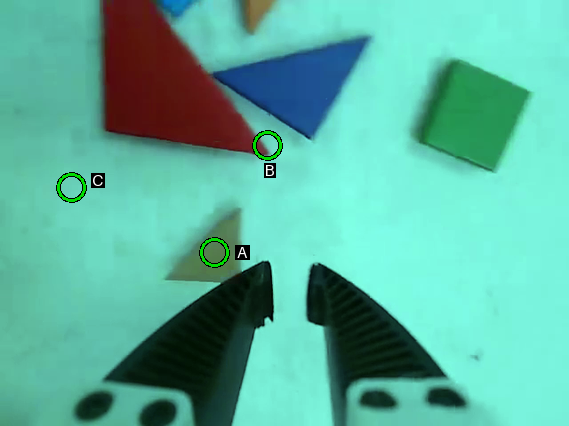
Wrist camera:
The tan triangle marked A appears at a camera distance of 0.197 m.
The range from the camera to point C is 0.190 m.
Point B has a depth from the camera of 0.187 m.
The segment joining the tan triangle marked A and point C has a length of 0.073 m.
